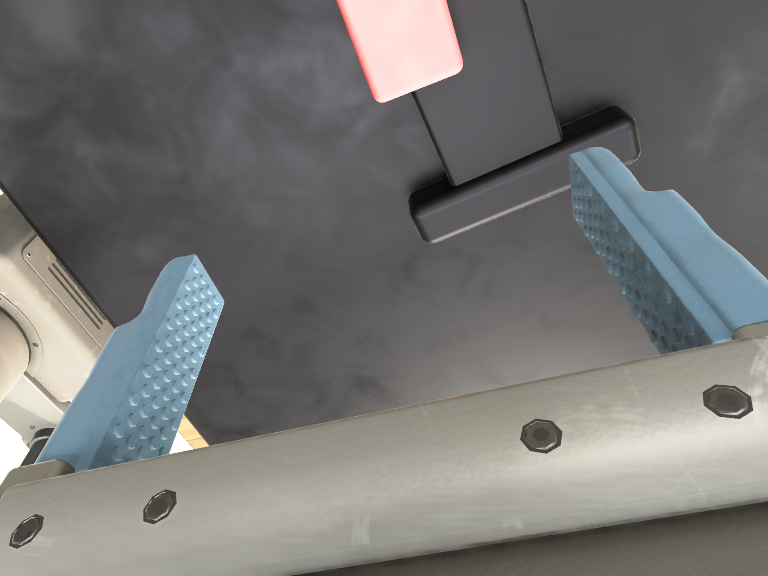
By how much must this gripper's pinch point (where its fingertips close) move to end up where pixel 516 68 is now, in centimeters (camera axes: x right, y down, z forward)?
(9.2, -13.4, 19.9)

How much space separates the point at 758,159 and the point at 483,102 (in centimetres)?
25.1

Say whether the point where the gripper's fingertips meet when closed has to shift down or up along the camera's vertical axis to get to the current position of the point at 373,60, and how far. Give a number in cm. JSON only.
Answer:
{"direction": "up", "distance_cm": 12.3}

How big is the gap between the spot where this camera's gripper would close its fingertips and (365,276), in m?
0.339

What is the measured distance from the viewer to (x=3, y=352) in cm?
49.3

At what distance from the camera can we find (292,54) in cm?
37.2

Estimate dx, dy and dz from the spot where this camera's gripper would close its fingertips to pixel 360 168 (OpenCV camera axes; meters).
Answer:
(-0.018, -0.083, 0.272)

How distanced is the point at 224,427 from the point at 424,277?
0.319 meters

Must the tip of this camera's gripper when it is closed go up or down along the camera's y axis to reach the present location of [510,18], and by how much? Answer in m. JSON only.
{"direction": "up", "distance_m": 0.159}

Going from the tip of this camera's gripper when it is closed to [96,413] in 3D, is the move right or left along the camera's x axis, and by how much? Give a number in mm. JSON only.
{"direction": "left", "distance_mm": 59}

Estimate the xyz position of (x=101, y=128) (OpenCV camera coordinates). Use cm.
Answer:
(-22.0, -12.4, 40.1)

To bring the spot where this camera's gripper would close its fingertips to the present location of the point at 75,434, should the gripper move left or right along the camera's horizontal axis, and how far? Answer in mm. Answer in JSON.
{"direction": "left", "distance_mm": 61}

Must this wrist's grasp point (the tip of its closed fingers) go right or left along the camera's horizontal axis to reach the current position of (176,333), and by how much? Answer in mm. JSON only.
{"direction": "left", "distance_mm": 54}

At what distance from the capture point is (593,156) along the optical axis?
13.3 cm

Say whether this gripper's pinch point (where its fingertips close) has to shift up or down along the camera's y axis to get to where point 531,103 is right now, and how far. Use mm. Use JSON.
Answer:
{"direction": "up", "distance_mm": 115}

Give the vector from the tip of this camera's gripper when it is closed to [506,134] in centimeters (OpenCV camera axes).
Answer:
(9.1, -9.7, 22.7)

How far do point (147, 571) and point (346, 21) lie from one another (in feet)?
1.015

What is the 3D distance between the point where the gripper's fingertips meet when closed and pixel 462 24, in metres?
0.245

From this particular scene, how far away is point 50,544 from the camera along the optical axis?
0.226 feet

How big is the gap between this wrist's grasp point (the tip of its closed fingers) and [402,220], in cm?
30.6
